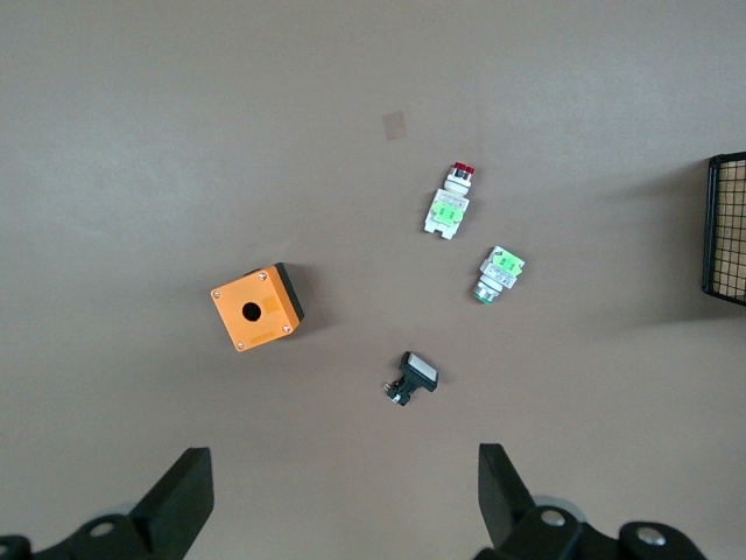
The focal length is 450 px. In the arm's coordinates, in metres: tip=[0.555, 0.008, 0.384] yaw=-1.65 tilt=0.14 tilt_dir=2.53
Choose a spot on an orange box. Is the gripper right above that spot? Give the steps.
Orange box: pixel (254, 308)
Where the gripper would land: (391, 268)
Error right in the image: about -0.155 m
Error up in the image: about -0.036 m
Image right, in the arm's axes = (cos(yaw), sin(yaw)) = (cos(-1.65), sin(-1.65)) = (-0.079, -0.997)
Image up, in the arm's axes = (-sin(yaw), cos(yaw)) = (0.997, -0.079)
Move = error right * image right + error up * image up = -0.155 * (-0.079, -0.997) + (-0.036) * (0.997, -0.079) = (-0.024, 0.157) m
Goal = tip + move = (0.555, 0.008) + (-0.024, 0.157) = (0.531, 0.165) m
Length of the move = sqrt((-0.024)^2 + 0.157^2) = 0.159 m
Lined up (within 0.02 m)? 0.159 >= 0.02, so no
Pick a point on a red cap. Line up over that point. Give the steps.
Red cap: pixel (464, 169)
Where the gripper would land: (391, 268)
Error right in the image: about 0.082 m
Error up in the image: about 0.115 m
Image right, in the arm's axes = (cos(yaw), sin(yaw)) = (cos(-1.65), sin(-1.65)) = (-0.079, -0.997)
Image up, in the arm's axes = (-sin(yaw), cos(yaw)) = (0.997, -0.079)
Move = error right * image right + error up * image up = 0.082 * (-0.079, -0.997) + 0.115 * (0.997, -0.079) = (0.108, -0.091) m
Goal = tip + move = (0.555, 0.008) + (0.108, -0.091) = (0.663, -0.083) m
Length of the move = sqrt(0.108^2 + (-0.091)^2) = 0.141 m
Lined up before the move (within 0.02 m)? 0.141 >= 0.02, so no
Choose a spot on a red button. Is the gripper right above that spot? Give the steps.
Red button: pixel (449, 204)
Where the gripper would land: (391, 268)
Error right in the image: about 0.066 m
Error up in the image: about 0.076 m
Image right, in the arm's axes = (cos(yaw), sin(yaw)) = (cos(-1.65), sin(-1.65)) = (-0.079, -0.997)
Image up, in the arm's axes = (-sin(yaw), cos(yaw)) = (0.997, -0.079)
Move = error right * image right + error up * image up = 0.066 * (-0.079, -0.997) + 0.076 * (0.997, -0.079) = (0.071, -0.072) m
Goal = tip + move = (0.555, 0.008) + (0.071, -0.072) = (0.626, -0.064) m
Length of the move = sqrt(0.071^2 + (-0.072)^2) = 0.101 m
Lined up (within 0.02 m)? 0.101 >= 0.02, so no
